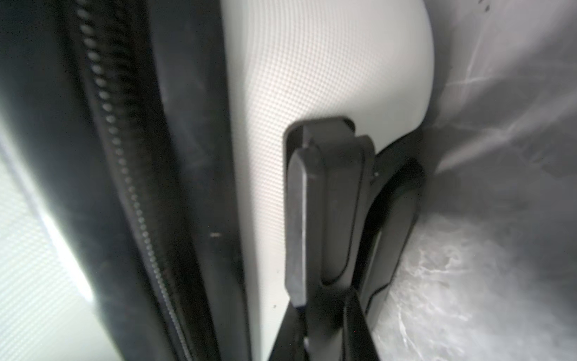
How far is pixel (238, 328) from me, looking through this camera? Around 8.9cm.
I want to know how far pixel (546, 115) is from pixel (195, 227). Looks like 10.4cm.
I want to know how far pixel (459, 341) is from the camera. That's 10.0cm.
